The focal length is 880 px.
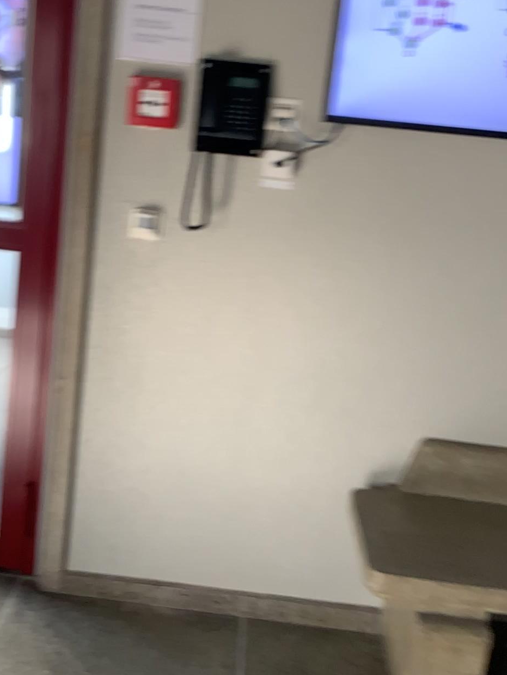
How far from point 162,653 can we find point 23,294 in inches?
42.9

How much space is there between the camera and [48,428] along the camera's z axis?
2601 mm

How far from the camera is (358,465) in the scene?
2623mm

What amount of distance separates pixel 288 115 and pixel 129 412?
38.5 inches

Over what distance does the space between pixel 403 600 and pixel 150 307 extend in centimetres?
104

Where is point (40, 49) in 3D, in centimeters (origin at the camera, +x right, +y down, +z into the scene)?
(-60, -82, 242)

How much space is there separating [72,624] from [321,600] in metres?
0.75

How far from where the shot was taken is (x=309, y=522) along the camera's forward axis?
2671 mm

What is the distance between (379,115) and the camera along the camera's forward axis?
2.33 metres

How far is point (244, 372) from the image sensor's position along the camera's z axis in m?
2.57

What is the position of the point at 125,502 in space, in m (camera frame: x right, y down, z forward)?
(-0.39, 0.50, 2.67)

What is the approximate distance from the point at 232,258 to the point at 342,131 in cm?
47

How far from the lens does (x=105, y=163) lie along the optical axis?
7.96 ft

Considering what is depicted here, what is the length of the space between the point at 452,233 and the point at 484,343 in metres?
0.33

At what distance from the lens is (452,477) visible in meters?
2.56

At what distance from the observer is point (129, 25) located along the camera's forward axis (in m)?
2.34

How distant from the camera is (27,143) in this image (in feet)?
8.21

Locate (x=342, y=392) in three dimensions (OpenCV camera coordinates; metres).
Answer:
(0.26, 0.16, 2.58)
